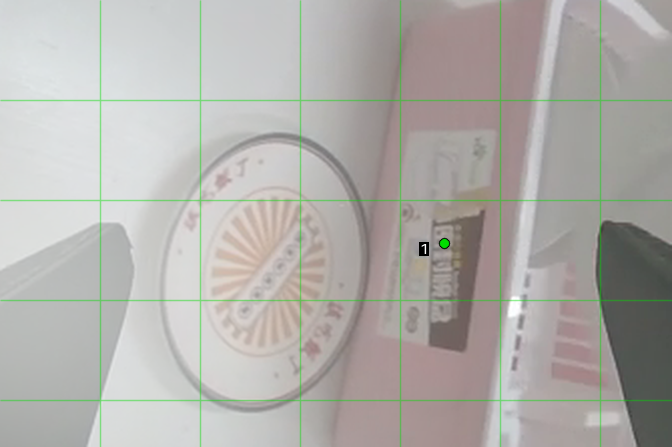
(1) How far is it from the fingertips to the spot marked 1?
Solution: about 393mm
